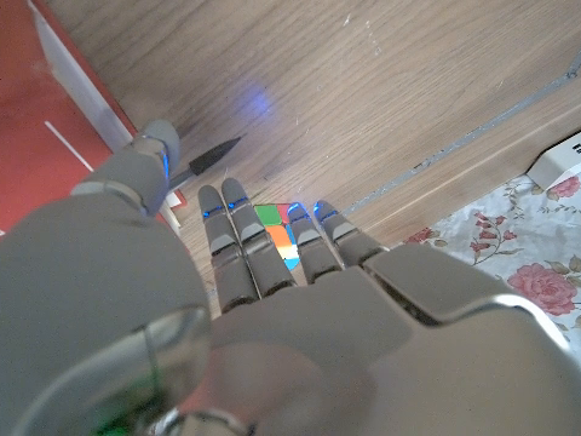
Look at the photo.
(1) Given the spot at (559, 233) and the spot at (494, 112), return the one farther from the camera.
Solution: The spot at (559, 233).
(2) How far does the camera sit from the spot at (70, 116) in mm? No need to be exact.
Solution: 107 millimeters.
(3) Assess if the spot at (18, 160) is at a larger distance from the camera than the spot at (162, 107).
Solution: No.
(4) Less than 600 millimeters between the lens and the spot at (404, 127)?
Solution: Yes.
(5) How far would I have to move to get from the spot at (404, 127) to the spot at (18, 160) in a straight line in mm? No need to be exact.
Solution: 286 millimeters.
